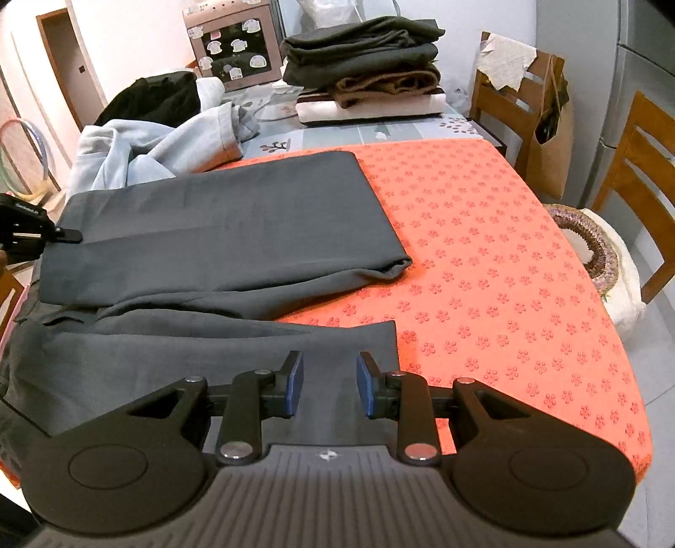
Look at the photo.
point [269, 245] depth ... 31 cm
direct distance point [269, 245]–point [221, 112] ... 30 cm
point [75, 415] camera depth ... 20 cm
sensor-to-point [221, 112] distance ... 44 cm
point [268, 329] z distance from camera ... 23 cm
